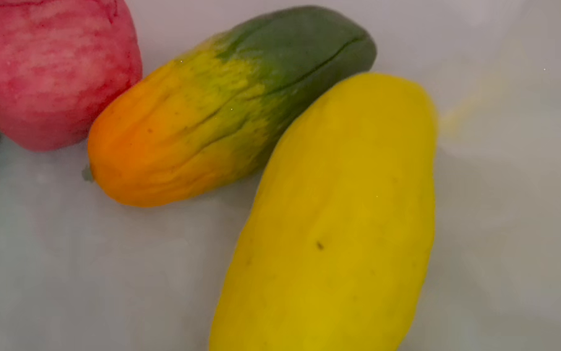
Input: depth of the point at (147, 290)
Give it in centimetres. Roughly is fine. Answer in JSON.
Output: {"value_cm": 15}
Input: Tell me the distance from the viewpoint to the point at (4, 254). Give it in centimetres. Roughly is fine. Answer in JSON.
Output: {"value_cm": 14}
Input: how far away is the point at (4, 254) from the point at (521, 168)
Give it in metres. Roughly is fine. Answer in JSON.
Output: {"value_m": 0.22}
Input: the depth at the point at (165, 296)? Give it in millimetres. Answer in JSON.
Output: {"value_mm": 147}
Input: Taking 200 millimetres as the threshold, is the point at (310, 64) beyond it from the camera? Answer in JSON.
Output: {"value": false}
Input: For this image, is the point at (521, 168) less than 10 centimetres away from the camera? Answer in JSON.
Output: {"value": false}
